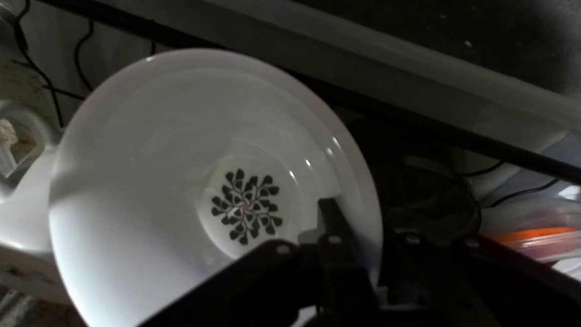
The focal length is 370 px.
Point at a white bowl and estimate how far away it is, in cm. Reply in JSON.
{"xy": [206, 150], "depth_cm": 18.8}
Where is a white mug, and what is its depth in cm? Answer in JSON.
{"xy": [1, 243], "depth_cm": 21.6}
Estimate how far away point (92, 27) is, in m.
0.209
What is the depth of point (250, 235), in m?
0.201
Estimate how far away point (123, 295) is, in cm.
18.0
